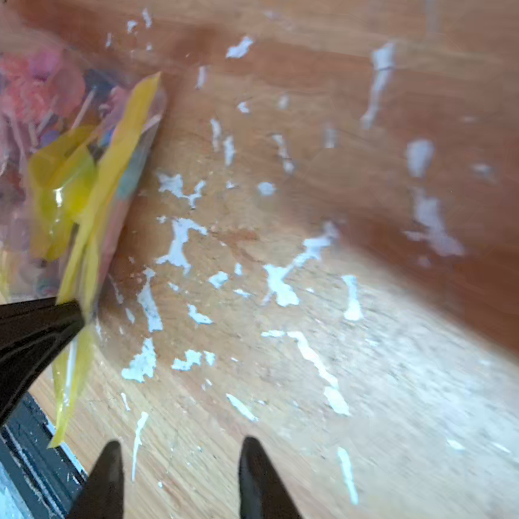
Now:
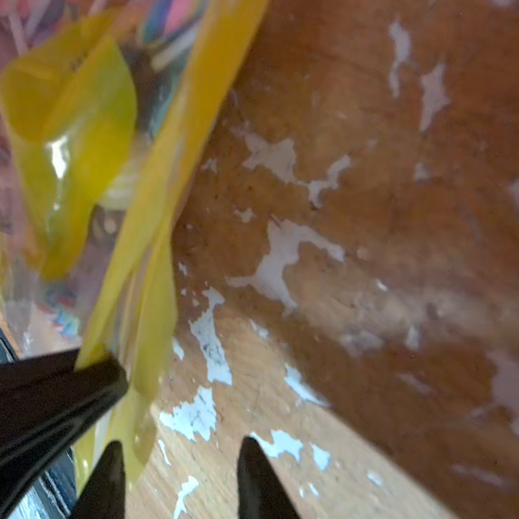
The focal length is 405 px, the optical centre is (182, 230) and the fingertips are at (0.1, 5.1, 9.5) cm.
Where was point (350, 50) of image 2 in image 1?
[198, 130]
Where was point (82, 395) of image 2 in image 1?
[60, 317]
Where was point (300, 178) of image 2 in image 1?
[184, 194]
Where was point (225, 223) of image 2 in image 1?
[152, 225]
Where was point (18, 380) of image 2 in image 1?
[26, 308]
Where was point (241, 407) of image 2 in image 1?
[168, 343]
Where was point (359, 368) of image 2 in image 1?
[220, 293]
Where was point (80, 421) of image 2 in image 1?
[60, 338]
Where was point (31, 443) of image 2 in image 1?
[34, 341]
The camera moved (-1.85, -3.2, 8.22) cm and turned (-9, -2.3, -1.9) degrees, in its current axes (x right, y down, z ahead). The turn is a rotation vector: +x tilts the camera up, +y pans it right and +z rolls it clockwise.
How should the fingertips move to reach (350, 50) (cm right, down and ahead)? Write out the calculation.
In image 1: (198, 130)
Lens distortion: small
Corrected for the turn = (198, 130) rotated by (9, 2.3, 1.9) degrees = (220, 60)
Parallax in x = 220 − 350 = -130 px
Pixels from centre = 220 − 182 = 38 px
Depth = (focal length × move right − pixels from centre × move ahead) ÷ parallax = (405 × (-1.85) − 38 × 8.22) ÷ (-130) = (-749.25 − 312.36) ÷ (-130) = -1061.61 ÷ (-130) = 8.2 cm
Right of the camera ≈ 3.4 cm
Down from the camera ≈ -3.4 cm
From the fingertips = (right, down, depth) − fingertips = (3.4, -3.4, 8.2) − (0.1, 5.1, 9.5) = (3.3, -8.5, -1.3) cm
Is that point where the fingertips would close? no
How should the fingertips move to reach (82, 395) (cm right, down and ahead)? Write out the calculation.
In image 1: (60, 317)
Lens distortion: small
Corrected for the turn = (60, 317) rotated by (9, 2.3, 1.9) degrees = (78, 248)
Parallax in y = 248 − 395 = -147 px
Pixels from centre = 248 − 230 = 18 px
Depth = (focal length × move down − pixels from centre × move ahead) ÷ parallax = (405 × (-3.2) − 18 × 8.22) ÷ (-147) = (-1296 − 147.96) ÷ (-147) = -1443.96 ÷ (-147) = 9.8 cm
Right of the camera ≈ -2.4 cm
Down from the camera ≈ 3.8 cm
From the fingertips = (right, down, depth) − fingertips = (-2.4, 3.8, 9.8) − (0.1, 5.1, 9.5) = (-2.5, -1.3, 0.3) cm
Is that point where the fingertips would close? maybe
